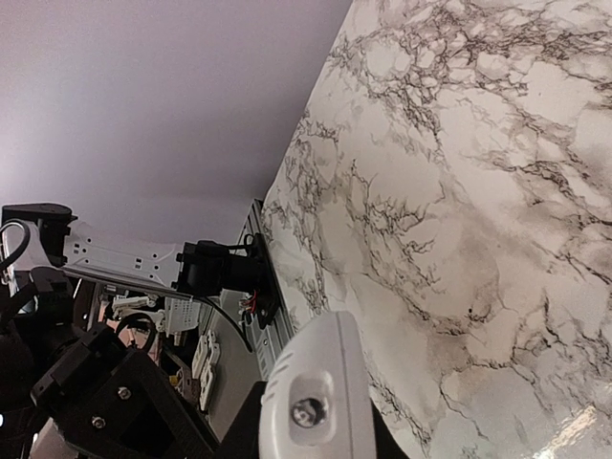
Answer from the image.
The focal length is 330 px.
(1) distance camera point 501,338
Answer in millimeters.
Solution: It's roughly 169 millimeters from the lens.
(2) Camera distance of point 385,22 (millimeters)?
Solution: About 375 millimeters.
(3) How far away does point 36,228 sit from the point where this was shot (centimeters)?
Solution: It's roughly 37.8 centimeters from the lens.
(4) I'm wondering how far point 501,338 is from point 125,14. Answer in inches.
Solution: It comes to 27.4 inches.
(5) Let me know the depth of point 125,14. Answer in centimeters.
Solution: Its depth is about 45.7 centimeters.
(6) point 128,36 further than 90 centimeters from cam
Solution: no
